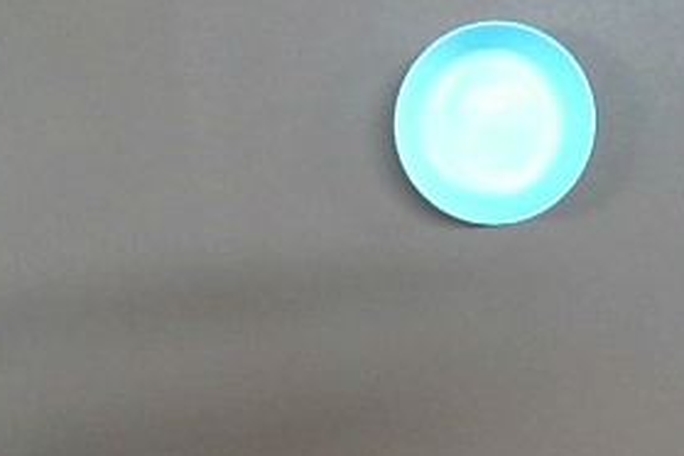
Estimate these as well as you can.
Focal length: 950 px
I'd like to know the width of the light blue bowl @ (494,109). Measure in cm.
I'd estimate 12.3cm.
